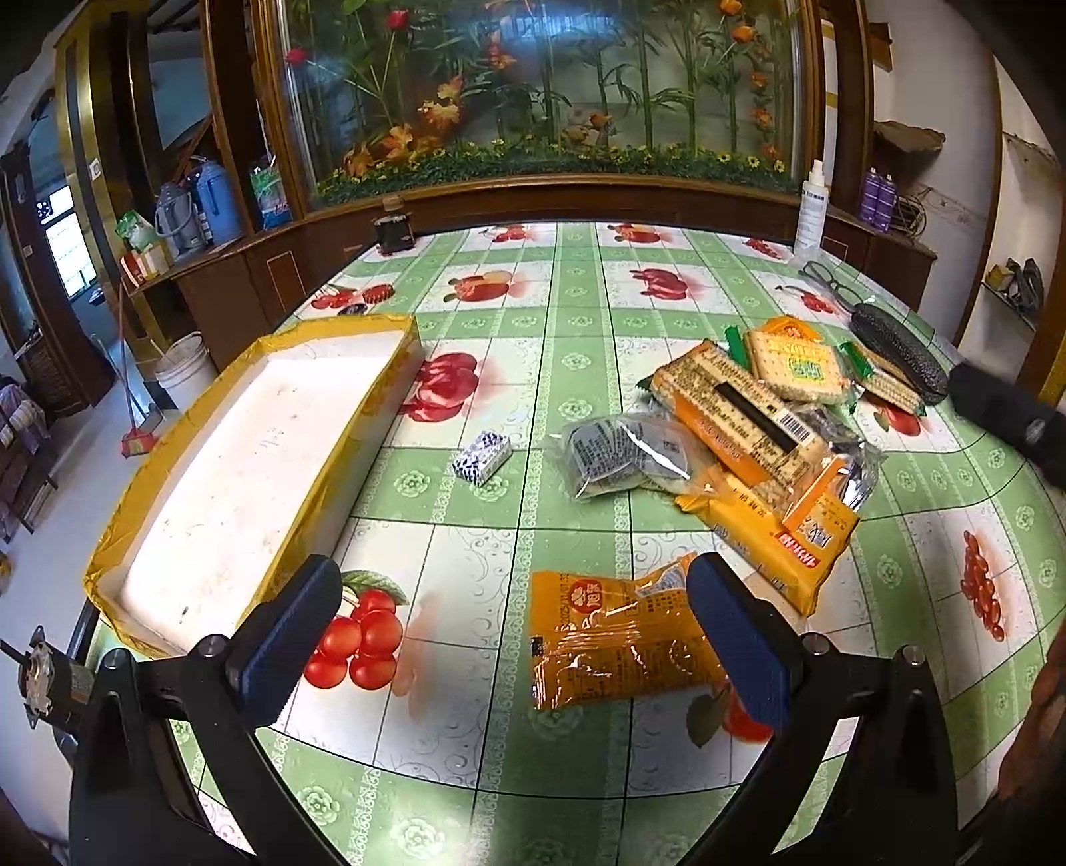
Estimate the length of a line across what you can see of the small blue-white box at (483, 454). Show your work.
Actual size ≈ 3.7 cm
Endpoints: (461, 479), (502, 434)
Size in the image = sqrt((502 - 461)^2 + (479 - 434)^2) = 61 px
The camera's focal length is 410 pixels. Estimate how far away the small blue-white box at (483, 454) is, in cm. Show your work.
Depth = focal length * actual size / size in the image = 410 * 3.7 / 61 = 24.9 cm
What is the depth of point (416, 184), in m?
1.133
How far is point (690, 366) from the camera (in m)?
0.231
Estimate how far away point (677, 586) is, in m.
0.168
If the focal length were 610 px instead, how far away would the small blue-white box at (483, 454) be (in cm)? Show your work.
Depth = focal length * actual size / size in the image = 610 * 3.7 / 61 = 37.0 cm
